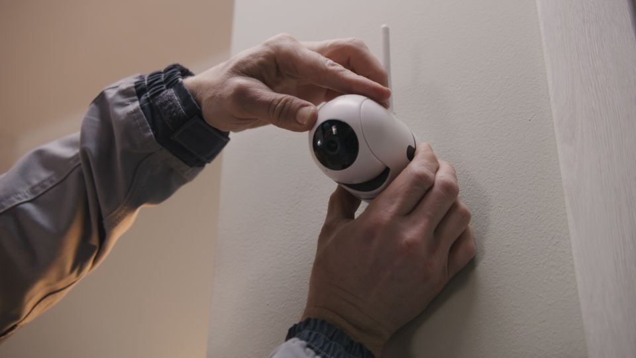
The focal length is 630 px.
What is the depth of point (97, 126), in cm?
72.9
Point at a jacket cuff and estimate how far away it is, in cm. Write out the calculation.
Location: (178, 117)
Edge pixels: (149, 74), (209, 162)
Apparent span = √((209 − 149)² + (162 − 74)²) = 107 px
Real span ≈ 12.2 cm
Distance from the camera = focal length × real span / apparent span = 630 × 12.2 / 107 = 71.8 cm
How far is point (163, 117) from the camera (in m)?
0.72
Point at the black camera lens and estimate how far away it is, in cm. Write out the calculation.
Location: (335, 144)
Edge pixels: (328, 120), (342, 169)
Apparent span = √((342 − 328)² + (169 − 120)²) = 51 px
Real span ≈ 4.6 cm
Distance from the camera = focal length × real span / apparent span = 630 × 4.6 / 51 = 56.8 cm
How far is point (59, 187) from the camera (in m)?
0.72
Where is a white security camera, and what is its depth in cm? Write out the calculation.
Location: (361, 140)
Edge pixels: (357, 196), (383, 25)
Apparent span = √((383 − 357)² + (196 − 25)²) = 173 px
Real span ≈ 15.8 cm
Distance from the camera = focal length × real span / apparent span = 630 × 15.8 / 173 = 57.5 cm
